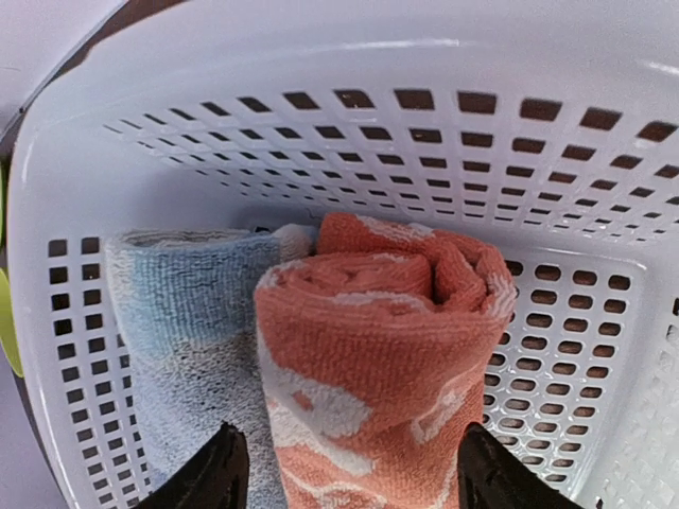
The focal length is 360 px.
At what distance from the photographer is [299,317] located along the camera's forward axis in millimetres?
91

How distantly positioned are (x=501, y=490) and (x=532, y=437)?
0.310 ft

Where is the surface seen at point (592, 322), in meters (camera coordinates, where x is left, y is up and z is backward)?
(-0.102, -0.029, -0.122)

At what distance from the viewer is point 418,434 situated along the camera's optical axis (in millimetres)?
93

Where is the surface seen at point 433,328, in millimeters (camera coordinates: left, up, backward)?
(-21, -18, -84)

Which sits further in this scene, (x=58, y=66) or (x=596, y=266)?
(x=58, y=66)

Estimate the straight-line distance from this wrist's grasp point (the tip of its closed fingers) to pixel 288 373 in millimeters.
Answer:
27

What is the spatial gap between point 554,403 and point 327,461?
10.2cm

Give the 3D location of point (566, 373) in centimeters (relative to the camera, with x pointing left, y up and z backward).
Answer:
(-9.4, -5.2, -12.7)

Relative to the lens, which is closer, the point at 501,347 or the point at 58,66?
the point at 501,347

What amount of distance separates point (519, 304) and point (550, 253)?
0.94 inches

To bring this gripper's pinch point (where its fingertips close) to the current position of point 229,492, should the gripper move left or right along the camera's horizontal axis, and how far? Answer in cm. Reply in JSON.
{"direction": "left", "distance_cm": 3.3}

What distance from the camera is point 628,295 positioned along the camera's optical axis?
11.5 centimetres

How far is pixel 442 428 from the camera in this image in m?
0.095

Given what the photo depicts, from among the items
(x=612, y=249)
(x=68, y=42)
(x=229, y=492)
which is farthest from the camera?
(x=68, y=42)

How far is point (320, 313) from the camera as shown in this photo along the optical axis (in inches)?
3.53

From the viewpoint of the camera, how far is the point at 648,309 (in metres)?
0.111

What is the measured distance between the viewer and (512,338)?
0.441 ft

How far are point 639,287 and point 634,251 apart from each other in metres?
0.019

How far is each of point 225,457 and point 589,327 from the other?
0.140 meters

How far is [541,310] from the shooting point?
129 millimetres

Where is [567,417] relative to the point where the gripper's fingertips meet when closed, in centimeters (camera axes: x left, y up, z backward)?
(-9.7, -1.9, -3.5)

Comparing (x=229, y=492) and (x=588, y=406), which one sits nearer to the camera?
(x=229, y=492)

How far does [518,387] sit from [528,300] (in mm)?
39

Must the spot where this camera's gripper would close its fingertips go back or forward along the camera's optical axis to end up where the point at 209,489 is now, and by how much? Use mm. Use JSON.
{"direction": "back", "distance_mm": 25}

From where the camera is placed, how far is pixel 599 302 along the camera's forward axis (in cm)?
12.0

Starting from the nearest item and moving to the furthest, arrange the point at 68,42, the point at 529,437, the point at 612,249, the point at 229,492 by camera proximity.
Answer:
the point at 229,492 → the point at 612,249 → the point at 529,437 → the point at 68,42
